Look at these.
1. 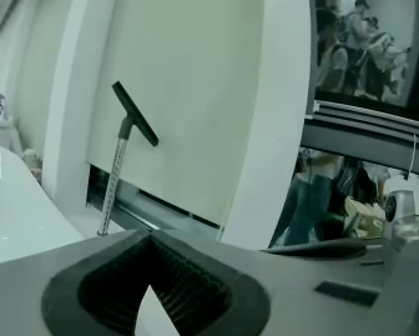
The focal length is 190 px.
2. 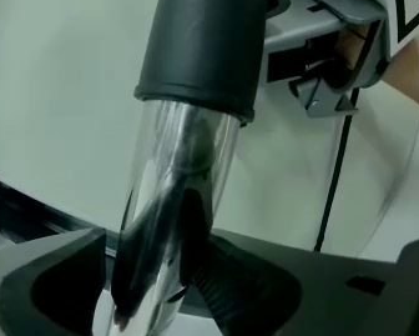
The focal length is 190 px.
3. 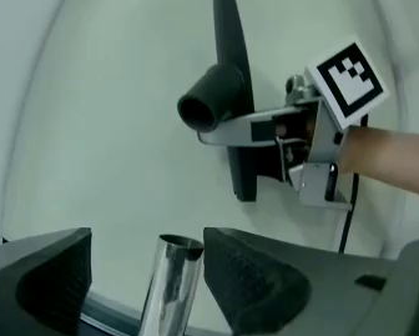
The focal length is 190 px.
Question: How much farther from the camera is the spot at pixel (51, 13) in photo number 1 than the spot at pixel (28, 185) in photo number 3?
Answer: 80cm.

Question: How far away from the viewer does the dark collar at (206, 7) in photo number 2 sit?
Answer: 5cm.

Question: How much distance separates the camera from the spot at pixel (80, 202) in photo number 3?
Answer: 26cm.

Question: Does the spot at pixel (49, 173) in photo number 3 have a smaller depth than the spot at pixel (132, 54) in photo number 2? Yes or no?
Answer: No.

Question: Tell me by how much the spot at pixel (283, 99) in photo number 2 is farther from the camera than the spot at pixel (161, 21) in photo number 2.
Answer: 14cm.

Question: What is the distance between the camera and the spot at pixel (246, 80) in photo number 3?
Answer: 19cm.

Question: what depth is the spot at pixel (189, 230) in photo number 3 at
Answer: 26cm.

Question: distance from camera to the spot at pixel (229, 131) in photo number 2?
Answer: 7cm.

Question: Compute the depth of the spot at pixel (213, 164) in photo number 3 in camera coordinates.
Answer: 27cm.

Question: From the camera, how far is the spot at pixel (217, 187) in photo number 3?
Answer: 27cm.

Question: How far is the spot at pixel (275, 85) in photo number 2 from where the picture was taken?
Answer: 19cm.

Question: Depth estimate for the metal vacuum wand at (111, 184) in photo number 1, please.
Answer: 56cm.

